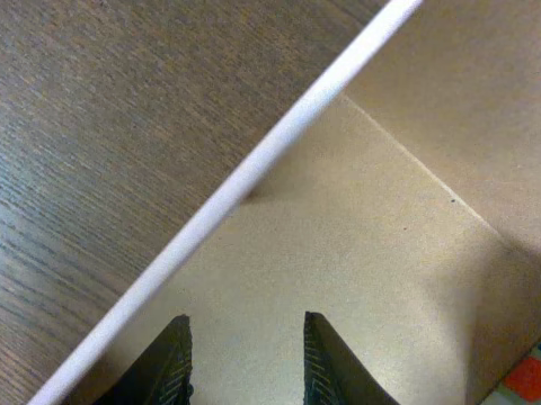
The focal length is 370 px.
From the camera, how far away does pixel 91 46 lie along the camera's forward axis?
0.14 metres

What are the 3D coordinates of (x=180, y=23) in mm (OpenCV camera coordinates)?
(-35, -70, 139)

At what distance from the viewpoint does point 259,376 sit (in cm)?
14.3

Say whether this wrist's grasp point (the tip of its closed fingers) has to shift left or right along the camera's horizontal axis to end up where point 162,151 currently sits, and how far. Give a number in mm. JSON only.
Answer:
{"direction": "left", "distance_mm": 33}

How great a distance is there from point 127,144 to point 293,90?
68mm

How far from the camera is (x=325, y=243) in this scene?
0.14 metres

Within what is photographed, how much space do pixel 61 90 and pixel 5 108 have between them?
0.91 inches

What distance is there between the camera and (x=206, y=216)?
0.14m

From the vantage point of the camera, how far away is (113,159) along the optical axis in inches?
5.38

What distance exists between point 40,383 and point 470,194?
0.18 meters

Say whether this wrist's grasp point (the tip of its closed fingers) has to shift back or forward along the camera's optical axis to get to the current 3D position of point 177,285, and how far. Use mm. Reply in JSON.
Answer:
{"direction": "forward", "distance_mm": 46}

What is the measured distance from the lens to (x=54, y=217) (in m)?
0.13

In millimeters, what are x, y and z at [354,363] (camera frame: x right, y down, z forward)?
(15, 30, 70)

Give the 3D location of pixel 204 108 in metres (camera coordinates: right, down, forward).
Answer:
(-0.026, -0.037, 0.140)

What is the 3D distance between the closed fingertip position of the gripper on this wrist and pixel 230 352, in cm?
5.4

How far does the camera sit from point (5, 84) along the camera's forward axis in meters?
0.13

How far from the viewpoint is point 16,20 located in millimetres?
132

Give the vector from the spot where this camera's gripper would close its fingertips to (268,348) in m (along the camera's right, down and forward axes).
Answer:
(0.008, 0.022, 0.049)

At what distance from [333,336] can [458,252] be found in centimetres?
9.1

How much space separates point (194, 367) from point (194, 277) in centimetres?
3.6

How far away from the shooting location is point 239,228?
0.14 meters

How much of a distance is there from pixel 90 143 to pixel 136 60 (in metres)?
0.04
